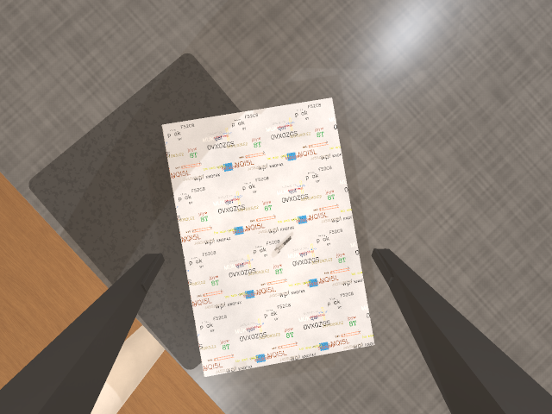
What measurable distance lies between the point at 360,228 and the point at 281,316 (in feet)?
0.413

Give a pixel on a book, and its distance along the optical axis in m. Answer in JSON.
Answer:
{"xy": [249, 216], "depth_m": 0.193}

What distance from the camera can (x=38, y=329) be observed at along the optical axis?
108.7 centimetres

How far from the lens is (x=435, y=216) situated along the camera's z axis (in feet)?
0.764

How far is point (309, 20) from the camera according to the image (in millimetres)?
232

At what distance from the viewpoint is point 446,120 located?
0.234 meters

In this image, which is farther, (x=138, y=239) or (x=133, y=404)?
(x=133, y=404)

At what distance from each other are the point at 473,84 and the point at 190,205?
1.119ft

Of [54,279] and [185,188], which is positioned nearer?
[185,188]

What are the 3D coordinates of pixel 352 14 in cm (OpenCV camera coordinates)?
(8.7, -21.9, 23.3)

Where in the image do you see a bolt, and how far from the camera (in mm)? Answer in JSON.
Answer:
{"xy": [282, 245], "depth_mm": 189}

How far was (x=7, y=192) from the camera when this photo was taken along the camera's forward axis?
1089 millimetres

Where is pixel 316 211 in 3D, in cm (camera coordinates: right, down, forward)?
(3.9, 0.4, 19.4)

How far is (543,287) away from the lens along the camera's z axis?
9.25 inches

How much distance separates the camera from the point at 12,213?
42.87 inches

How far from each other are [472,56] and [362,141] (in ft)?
0.531

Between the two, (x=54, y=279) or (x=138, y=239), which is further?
(x=54, y=279)

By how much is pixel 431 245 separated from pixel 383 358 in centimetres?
13.9

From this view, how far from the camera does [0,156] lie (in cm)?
22.3
